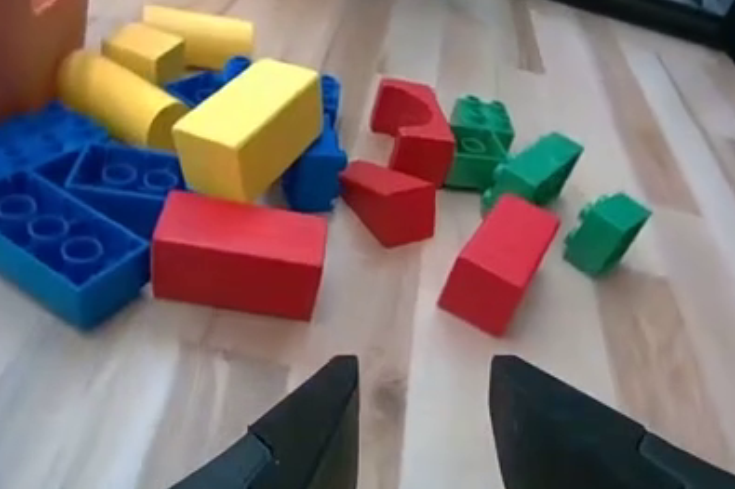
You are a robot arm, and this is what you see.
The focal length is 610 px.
Would it be a mistake to describe the red block at (235, 250) as being to the left of the blue block at (66, 253) in this photo? Answer: Yes
To put the yellow block at (242, 136) on the opposite side of the blue block at (66, 253) in the camera's view, should it be moved right or left? Answer: Left
If the gripper's shell got scuffed by the yellow block at (242, 136), which side, right or left in the camera's view, would the scuff least likely be on? Answer: Right
